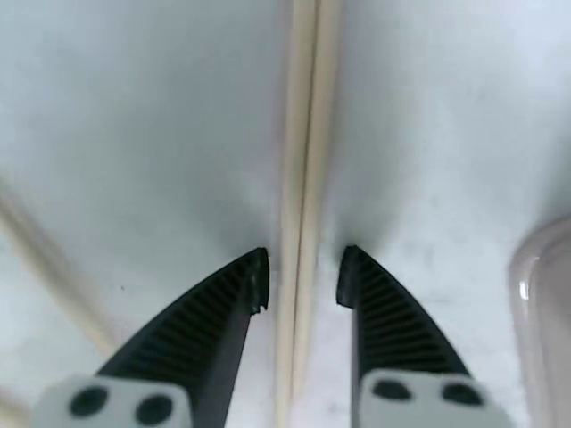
### What's the distance to point (x=392, y=356) from the camera position?
(a) 36.0cm
(b) 8.7cm
(c) 17.7cm
(d) 73.4cm
(b)

### What's the distance to the single chopstick at (x=45, y=259) from the camera position?
(a) 6.4cm
(b) 12.6cm
(c) 1.6cm
(d) 3.2cm
(b)

### What's the distance to point (x=219, y=373) from the camera position?
(a) 4.5cm
(b) 38.4cm
(c) 18.8cm
(d) 9.2cm
(d)

### What's the distance to point (x=162, y=118) from the camera position?
(a) 2.3cm
(b) 10.4cm
(c) 3.8cm
(d) 6.3cm
(b)

### What's the distance to point (x=515, y=54) from the camera position?
(a) 9.5cm
(b) 5.3cm
(a)

### What's the distance to point (x=281, y=112) from the camera position?
(a) 14.6cm
(b) 10.3cm
(b)

### What's the 3D distance point (x=281, y=112) to point (x=155, y=216)?
(a) 2.9cm
(b) 4.9cm
(b)

